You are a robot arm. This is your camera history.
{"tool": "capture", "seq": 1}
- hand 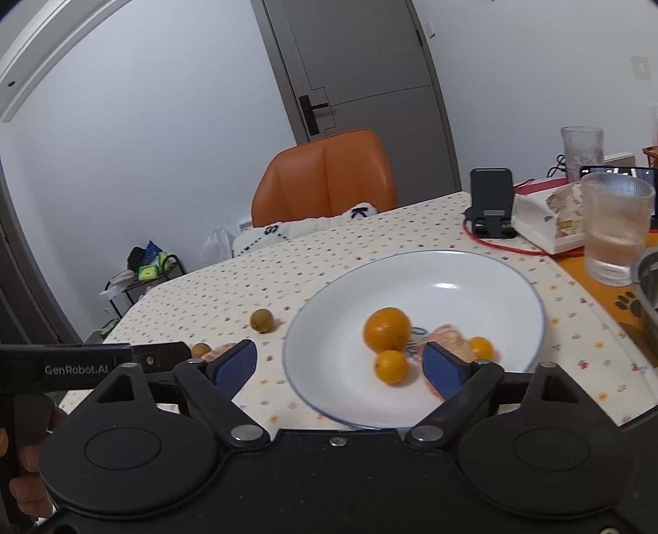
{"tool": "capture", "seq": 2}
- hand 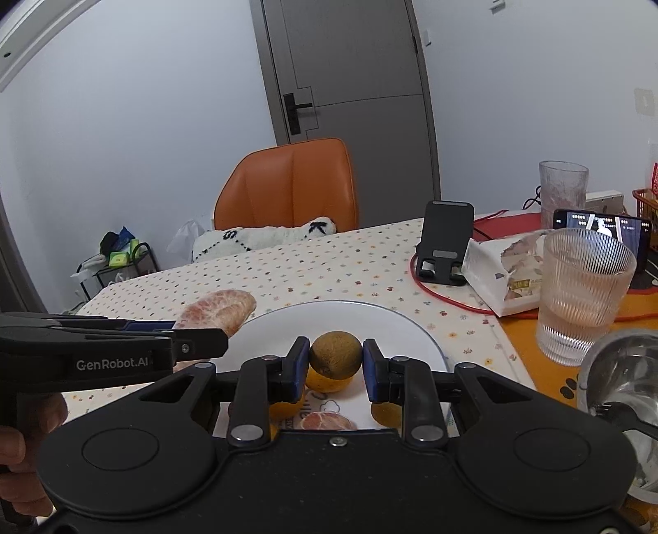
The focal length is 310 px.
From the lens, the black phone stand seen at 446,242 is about 36.9 cm away.
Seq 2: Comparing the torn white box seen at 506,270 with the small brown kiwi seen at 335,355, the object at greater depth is the torn white box.
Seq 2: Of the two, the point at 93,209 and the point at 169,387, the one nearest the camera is the point at 169,387.
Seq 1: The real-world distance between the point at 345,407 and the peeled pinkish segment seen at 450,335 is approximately 9.0 cm.
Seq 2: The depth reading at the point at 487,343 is 25.1 cm.
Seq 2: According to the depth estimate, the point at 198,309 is 20.2 cm from the camera.
